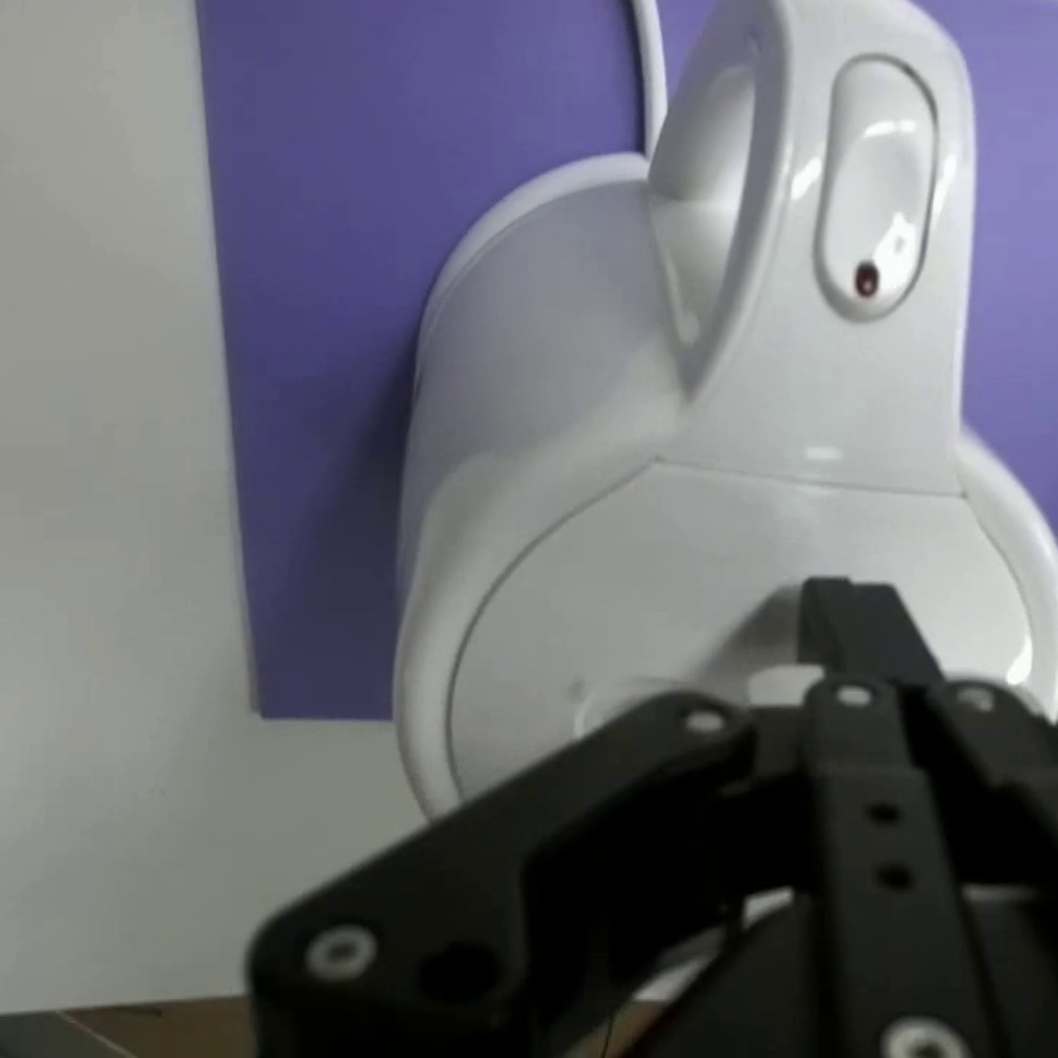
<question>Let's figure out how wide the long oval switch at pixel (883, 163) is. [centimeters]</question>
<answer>Best guess: 1.6cm.</answer>
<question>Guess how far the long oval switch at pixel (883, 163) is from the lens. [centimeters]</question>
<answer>The depth is 15.6cm.</answer>
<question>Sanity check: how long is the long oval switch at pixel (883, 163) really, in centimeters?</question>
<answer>Somewhere around 3.8cm.</answer>
